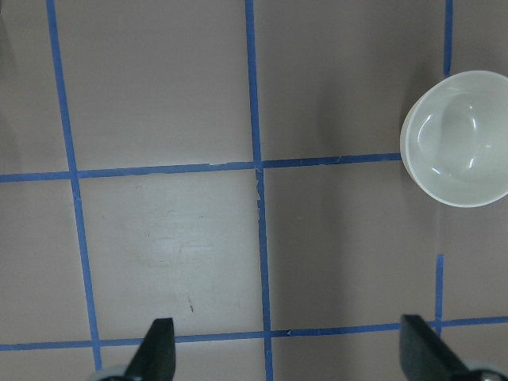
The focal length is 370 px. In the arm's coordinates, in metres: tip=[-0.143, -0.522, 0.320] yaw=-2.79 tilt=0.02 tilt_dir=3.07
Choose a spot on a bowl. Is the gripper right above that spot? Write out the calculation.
Bowl: at (454, 134)
Spot straight below the gripper: (262, 205)
Error right in the image ~ 0.244 m
Error up in the image ~ 0.086 m
Image right, in the arm's axes = (cos(yaw), sin(yaw)) = (cos(-2.79), sin(-2.79)) = (-0.939, -0.344)
Image up, in the arm's axes = (-sin(yaw), cos(yaw)) = (0.344, -0.939)
Move = error right * image right + error up * image up = 0.244 * (-0.939, -0.344) + 0.086 * (0.344, -0.939) = (-0.200, -0.165) m
New position = tip + move = (-0.143, -0.522) + (-0.200, -0.165) = (-0.343, -0.687) m
Length of the move = sqrt((-0.200)**2 + (-0.165)**2) = 0.259 m
Lined up (within 0.02 m)? 0.259 >= 0.02, so no
